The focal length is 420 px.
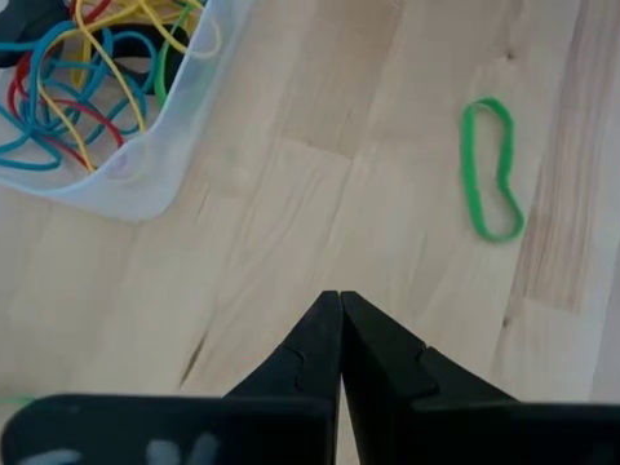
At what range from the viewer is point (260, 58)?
0.763ft

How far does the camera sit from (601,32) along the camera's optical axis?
24.3 centimetres

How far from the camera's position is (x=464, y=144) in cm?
22.6

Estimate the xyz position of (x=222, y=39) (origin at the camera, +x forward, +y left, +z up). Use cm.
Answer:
(23.0, 4.9, 10.7)

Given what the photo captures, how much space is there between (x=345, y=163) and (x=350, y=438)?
5.30 inches

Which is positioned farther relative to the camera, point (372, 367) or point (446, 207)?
point (446, 207)

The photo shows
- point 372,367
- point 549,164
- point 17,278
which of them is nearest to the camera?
point 372,367

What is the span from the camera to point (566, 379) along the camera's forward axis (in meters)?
0.204

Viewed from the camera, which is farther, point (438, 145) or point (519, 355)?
point (438, 145)

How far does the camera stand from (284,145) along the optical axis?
22.2 centimetres

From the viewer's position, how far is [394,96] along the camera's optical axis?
0.757 feet

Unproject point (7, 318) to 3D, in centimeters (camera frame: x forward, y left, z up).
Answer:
(19.9, 15.2, -4.3)

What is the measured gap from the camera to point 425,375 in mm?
64

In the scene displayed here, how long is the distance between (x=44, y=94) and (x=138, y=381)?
148 mm

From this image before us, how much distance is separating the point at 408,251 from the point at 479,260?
0.036 meters

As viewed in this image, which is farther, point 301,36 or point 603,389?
point 301,36

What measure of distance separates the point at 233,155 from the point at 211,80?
0.044m

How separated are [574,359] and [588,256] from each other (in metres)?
0.052

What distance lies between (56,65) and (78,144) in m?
0.041

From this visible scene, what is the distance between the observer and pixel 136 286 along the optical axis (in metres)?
0.205

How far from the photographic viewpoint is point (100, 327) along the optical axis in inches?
7.87

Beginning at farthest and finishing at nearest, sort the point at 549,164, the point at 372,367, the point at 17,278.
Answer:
the point at 549,164 > the point at 17,278 > the point at 372,367

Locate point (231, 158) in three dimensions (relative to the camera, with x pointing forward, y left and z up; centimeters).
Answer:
(22.0, 4.2, 3.9)
